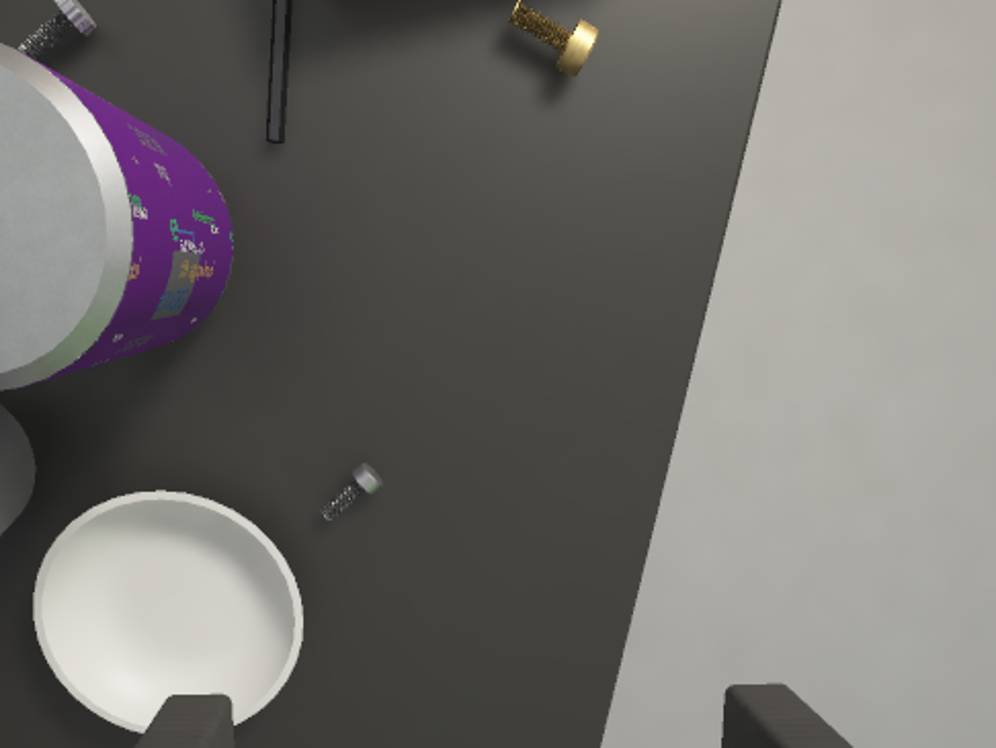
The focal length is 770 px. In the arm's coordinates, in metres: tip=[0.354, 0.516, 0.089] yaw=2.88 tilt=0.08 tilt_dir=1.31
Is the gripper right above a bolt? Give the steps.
Bolt: pixel (353, 490)
Spot straight below the gripper: (433, 449)
Gap right in the image ≈ -0.030 m
Gap up in the image ≈ -0.013 m
Image right, in the arm's axes = (cos(yaw), sin(yaw)) = (cos(2.88), sin(2.88)) = (-0.966, 0.259)
Image up, in the arm's axes = (-sin(yaw), cos(yaw)) = (-0.259, -0.966)
Move = gap right × image right + gap up × image up = -0.030 × (-0.966, 0.259) + (-0.013) × (-0.259, -0.966) = (0.032, 0.005) m
Goal = tip + move = (0.354, 0.516) + (0.032, 0.005) = (0.386, 0.521) m
Length of the move = √(0.032² + 0.005²) = 0.032 m
Lined up (within 0.02 m)? 0.032 ≥ 0.02, so no
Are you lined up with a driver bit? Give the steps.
Driver bit: pixel (279, 58)
Spot straight below the gripper: (433, 449)
Gap right in the image ≈ -0.049 m
Gap up in the image ≈ 0.132 m
Image right, in the arm's axes = (cos(yaw), sin(yaw)) = (cos(2.88), sin(2.88)) = (-0.966, 0.259)
Image up, in the arm's axes = (-sin(yaw), cos(yaw)) = (-0.259, -0.966)
Move = gap right × image right + gap up × image up = -0.049 × (-0.966, 0.259) + 0.132 × (-0.259, -0.966) = (0.013, -0.140) m
Goal = tip + move = (0.354, 0.516) + (0.013, -0.140) = (0.367, 0.376) m
Length of the move = √(0.013² + (-0.140)²) = 0.141 m
Lined up (within 0.02 m)? 0.141 ≥ 0.02, so no
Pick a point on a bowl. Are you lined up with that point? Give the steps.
Bowl: pixel (167, 607)
Spot straight below the gripper: (433, 449)
Gap right in the image ≈ -0.103 m
Gap up in the image ≈ -0.060 m
Image right, in the arm's axes = (cos(yaw), sin(yaw)) = (cos(2.88), sin(2.88)) = (-0.966, 0.259)
Image up, in the arm's axes = (-sin(yaw), cos(yaw)) = (-0.259, -0.966)
Move = gap right × image right + gap up × image up = -0.103 × (-0.966, 0.259) + (-0.060) × (-0.259, -0.966) = (0.115, 0.031) m
Goal = tip + move = (0.354, 0.516) + (0.115, 0.031) = (0.469, 0.547) m
Length of the move = √(0.115² + 0.031²) = 0.119 m
Lined up (within 0.02 m)? 0.119 ≥ 0.02, so no
